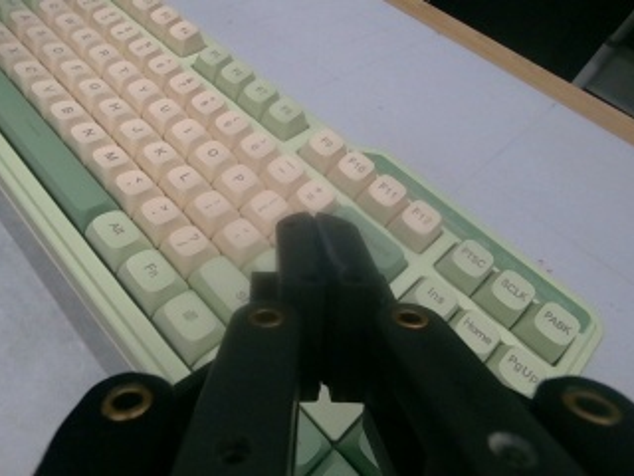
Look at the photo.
(1) how much deeper in the frame is pixel (432, 262) than pixel (181, 363)
(in cm)
Solution: Roughly 4.7 centimeters
(2) What is the Euclidean distance between the keys at (104, 127) and pixel (432, 262)? (in cm)
Solution: Roughly 16.4 centimeters
(3) Need to know if the keys at (104, 127) is further from the camera than pixel (535, 90).
Solution: No
(4) delta depth pixel (205, 48) vs pixel (379, 256)? (in cm)
Solution: Roughly 5.8 centimeters
